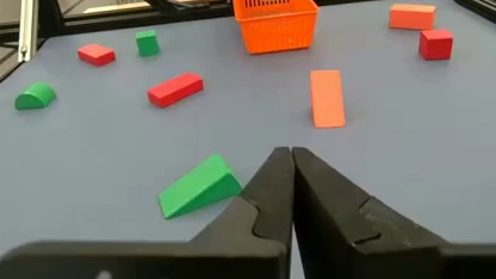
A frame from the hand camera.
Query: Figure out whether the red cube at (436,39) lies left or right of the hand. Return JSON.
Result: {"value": "right"}
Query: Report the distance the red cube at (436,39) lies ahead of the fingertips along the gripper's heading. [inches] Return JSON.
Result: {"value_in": 14.1}
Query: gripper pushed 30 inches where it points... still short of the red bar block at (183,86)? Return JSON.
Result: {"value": false}
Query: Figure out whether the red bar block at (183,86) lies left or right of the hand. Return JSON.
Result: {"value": "left"}
